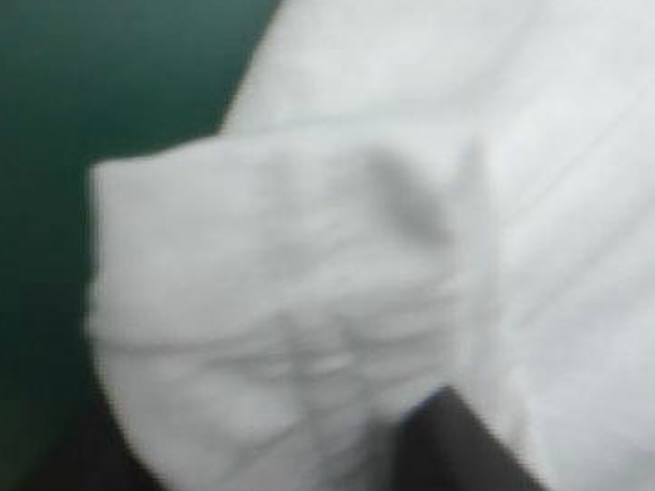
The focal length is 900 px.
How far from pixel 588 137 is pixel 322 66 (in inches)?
1.67

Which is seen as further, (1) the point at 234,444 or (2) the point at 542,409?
(2) the point at 542,409

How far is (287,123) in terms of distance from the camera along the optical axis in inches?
4.30

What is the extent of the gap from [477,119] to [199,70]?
37 millimetres

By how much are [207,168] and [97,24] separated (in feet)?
0.078

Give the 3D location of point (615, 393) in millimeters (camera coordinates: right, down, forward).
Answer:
(42, 22, 137)

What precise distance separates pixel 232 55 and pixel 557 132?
4.7cm

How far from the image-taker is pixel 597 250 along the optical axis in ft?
0.437

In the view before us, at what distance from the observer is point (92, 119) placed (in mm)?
111

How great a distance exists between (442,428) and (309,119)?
1.55 inches

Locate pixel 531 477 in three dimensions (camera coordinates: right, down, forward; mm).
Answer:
(21, 23, 94)

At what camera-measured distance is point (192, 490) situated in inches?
4.20

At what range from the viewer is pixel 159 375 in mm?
103

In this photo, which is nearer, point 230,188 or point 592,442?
point 230,188

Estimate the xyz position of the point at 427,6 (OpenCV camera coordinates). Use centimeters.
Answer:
(1.3, -3.1, 11.6)

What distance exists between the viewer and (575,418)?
0.136 m

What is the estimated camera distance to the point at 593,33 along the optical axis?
0.128 meters

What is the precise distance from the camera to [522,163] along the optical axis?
4.91 inches

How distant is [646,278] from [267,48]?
68mm

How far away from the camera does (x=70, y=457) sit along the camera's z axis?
94 millimetres
